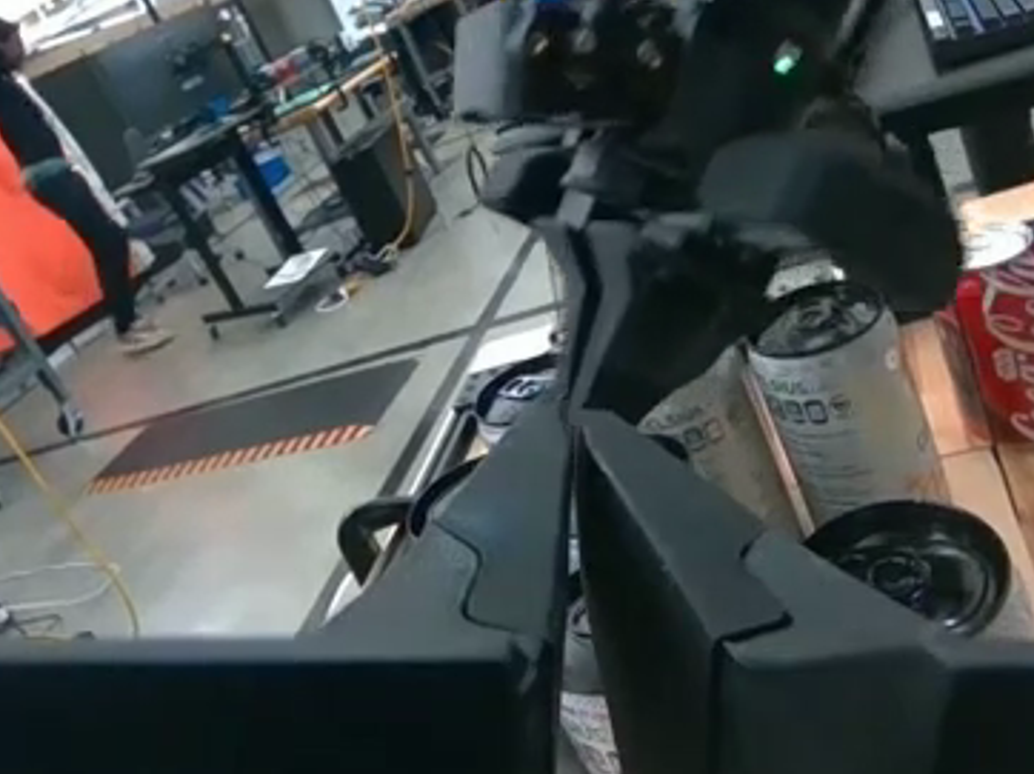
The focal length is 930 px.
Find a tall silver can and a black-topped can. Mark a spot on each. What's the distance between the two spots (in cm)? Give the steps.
Tall silver can: pixel (829, 367), depth ≈ 33.7 cm
Black-topped can: pixel (912, 546), depth ≈ 31.0 cm
Difference in the image plane ≈ 6.1 cm
Depth difference = 33.7 - 31.0 = 2.7 cm
Distance = √(difference in the image plane² + depth difference²) = √(6.1² + 2.7²) = 6.7 cm
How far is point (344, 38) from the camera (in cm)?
506.0
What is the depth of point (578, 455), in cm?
9.3
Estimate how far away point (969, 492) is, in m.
0.456
